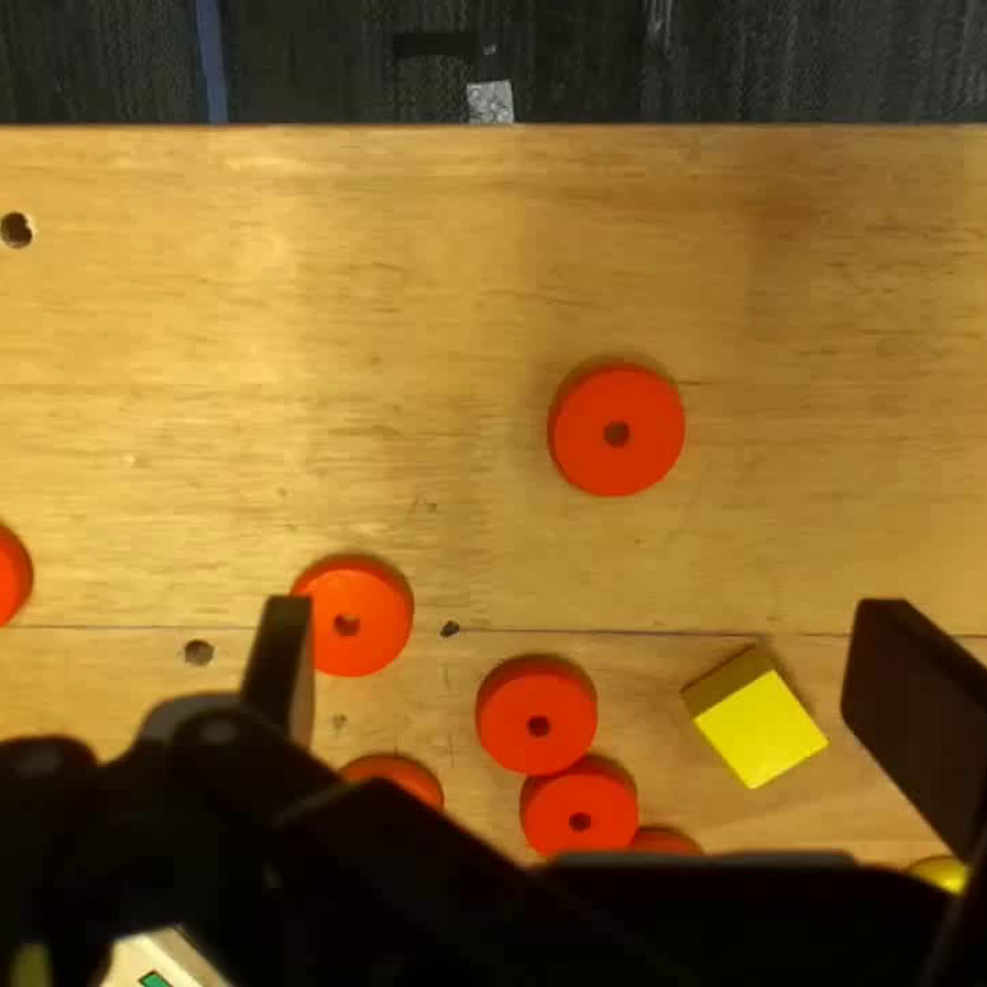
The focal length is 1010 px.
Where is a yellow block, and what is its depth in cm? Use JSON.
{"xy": [743, 708], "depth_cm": 29.2}
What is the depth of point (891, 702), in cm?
14.7
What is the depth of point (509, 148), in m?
0.25
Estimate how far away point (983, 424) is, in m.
0.28
